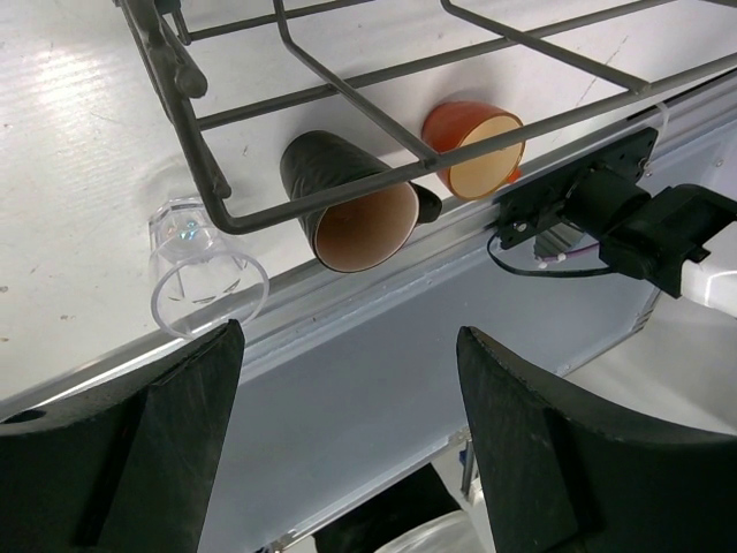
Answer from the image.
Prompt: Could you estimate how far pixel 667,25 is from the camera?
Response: 38.7 centimeters

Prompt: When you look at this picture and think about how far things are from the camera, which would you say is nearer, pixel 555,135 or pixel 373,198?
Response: Pixel 373,198

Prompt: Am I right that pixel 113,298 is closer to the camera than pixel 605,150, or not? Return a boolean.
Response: True

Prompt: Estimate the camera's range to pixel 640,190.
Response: 41.7 centimeters

